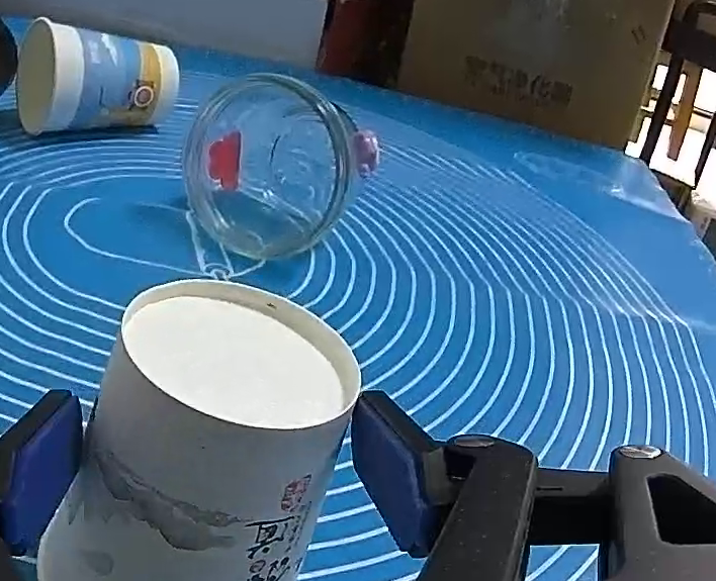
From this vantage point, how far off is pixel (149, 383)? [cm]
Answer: 11.7cm.
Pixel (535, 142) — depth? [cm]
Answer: 62.4cm.
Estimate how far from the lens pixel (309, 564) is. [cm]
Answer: 21.1cm.
